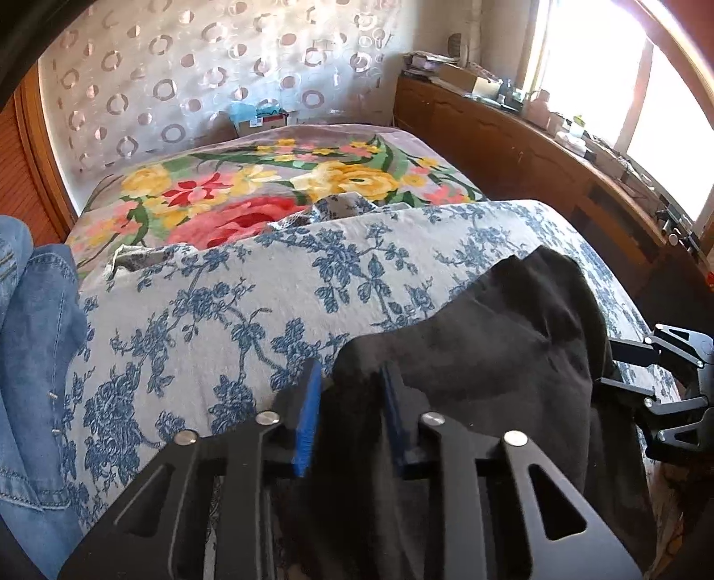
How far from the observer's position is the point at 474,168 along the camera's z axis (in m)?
1.298

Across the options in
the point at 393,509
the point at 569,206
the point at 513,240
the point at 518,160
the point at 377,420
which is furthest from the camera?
the point at 518,160

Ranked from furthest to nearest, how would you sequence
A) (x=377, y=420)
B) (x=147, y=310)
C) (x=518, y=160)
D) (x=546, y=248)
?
(x=518, y=160) > (x=546, y=248) > (x=147, y=310) > (x=377, y=420)

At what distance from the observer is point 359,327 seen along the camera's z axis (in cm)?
14.1

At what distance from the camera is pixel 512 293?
0.157m

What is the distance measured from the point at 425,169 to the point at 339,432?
98.1cm

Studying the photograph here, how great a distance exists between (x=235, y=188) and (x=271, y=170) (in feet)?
0.466

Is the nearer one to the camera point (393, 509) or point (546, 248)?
point (393, 509)

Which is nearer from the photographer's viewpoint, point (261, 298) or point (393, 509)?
point (393, 509)

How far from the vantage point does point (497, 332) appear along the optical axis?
13.9 centimetres

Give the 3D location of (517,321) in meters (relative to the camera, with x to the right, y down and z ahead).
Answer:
(0.101, 0.013, 0.145)

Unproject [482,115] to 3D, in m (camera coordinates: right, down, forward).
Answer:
(0.697, -0.977, 1.095)

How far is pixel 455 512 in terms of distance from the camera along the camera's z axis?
0.043 m

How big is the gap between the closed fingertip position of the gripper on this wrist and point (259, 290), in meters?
0.067

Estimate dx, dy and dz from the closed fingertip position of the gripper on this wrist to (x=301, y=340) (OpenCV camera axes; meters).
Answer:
(-0.024, -0.016, 0.002)

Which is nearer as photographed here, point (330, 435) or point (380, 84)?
point (330, 435)

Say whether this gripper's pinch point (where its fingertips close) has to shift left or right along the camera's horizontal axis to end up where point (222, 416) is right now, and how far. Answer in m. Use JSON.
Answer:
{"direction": "left", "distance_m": 0.057}

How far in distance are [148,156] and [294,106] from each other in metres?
0.991

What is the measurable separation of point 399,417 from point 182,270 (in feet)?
0.490

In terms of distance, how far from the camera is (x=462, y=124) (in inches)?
48.51

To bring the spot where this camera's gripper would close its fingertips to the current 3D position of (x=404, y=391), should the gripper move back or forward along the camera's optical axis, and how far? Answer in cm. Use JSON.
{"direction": "back", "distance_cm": 3.7}

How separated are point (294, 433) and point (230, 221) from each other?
2.035ft

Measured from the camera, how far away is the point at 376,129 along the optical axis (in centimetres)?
109.9

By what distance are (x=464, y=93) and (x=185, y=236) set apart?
1556 millimetres

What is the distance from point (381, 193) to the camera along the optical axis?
0.741m

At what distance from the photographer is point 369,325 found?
0.142m

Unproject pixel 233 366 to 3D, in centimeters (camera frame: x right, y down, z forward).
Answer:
(-5.5, 3.1, 12.0)
